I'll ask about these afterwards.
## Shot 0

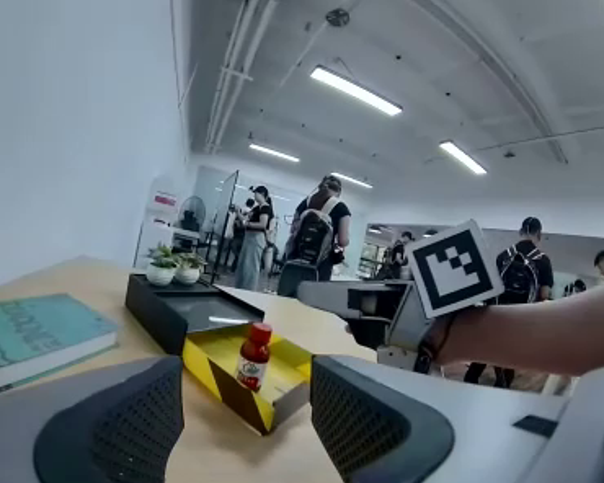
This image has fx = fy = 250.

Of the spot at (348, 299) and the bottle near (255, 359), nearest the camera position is the spot at (348, 299).
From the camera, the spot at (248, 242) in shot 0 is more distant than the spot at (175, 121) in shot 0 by 1.07 m.
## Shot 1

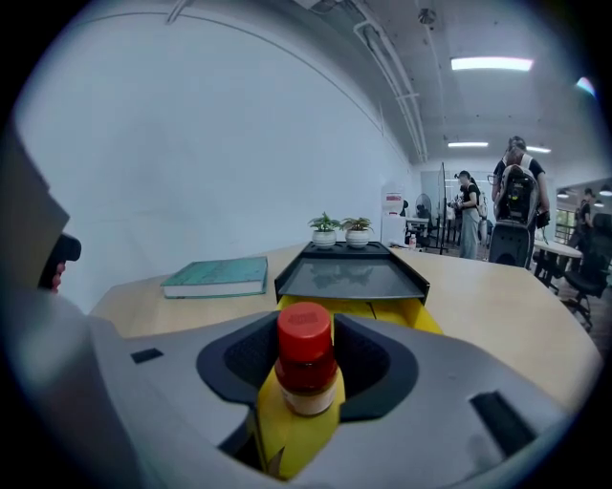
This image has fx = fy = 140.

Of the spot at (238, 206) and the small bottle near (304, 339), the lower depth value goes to the small bottle near (304, 339).
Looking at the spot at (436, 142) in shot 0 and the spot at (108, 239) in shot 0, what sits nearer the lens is the spot at (108, 239) in shot 0.
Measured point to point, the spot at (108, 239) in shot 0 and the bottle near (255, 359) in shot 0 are 1.27 m apart.
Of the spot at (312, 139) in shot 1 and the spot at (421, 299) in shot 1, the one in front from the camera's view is the spot at (421, 299) in shot 1.
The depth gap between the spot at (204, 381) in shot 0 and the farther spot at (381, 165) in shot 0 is 5.59 m.
